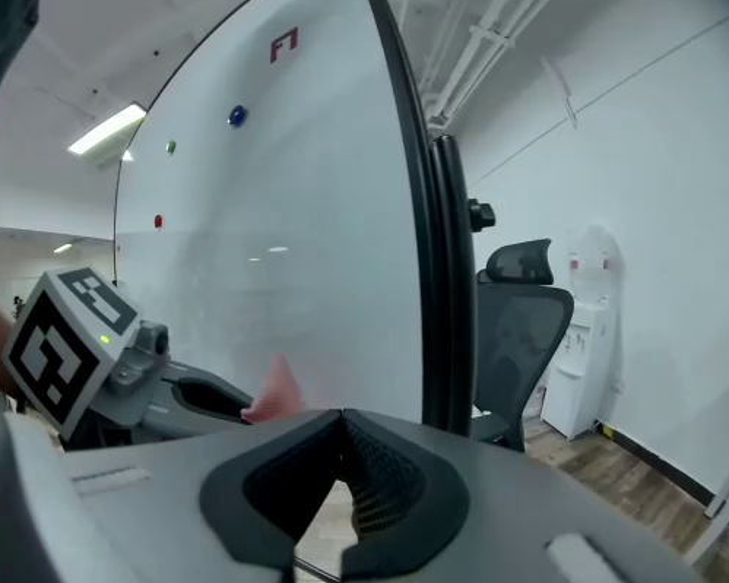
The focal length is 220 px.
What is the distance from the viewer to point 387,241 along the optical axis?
6.92 inches

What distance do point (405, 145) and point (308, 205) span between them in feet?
0.336

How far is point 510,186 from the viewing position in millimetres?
1844

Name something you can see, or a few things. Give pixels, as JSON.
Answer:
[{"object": "water dispenser", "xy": [592, 323]}]

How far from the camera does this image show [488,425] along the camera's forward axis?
459 mm

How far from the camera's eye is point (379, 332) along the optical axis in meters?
0.185

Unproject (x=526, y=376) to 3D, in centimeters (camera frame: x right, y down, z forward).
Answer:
(53.7, 27.1, 61.9)

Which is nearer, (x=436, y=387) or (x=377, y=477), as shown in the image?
(x=377, y=477)

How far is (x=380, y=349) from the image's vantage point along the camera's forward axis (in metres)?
0.185

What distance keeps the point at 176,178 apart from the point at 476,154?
2.966 m

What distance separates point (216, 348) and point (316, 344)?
7.65 inches

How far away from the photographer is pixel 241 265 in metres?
0.246

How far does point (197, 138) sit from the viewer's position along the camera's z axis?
28.0cm

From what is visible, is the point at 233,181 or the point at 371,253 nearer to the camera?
the point at 371,253

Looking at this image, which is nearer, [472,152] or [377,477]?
[377,477]

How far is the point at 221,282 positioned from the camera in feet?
0.876

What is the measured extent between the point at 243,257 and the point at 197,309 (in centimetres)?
15.1

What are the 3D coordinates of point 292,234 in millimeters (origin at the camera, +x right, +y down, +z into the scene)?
(-71, -58, 212)
